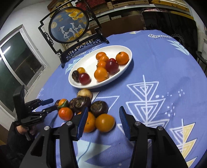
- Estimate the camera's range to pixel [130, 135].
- 6.4 centimeters.
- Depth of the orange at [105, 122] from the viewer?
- 13.2 centimeters.
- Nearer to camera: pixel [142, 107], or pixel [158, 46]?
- Pixel [142, 107].
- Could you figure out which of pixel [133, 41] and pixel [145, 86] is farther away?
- Pixel [133, 41].
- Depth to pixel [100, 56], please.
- 30.1 centimeters.
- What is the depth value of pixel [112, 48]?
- 33.4 centimeters.
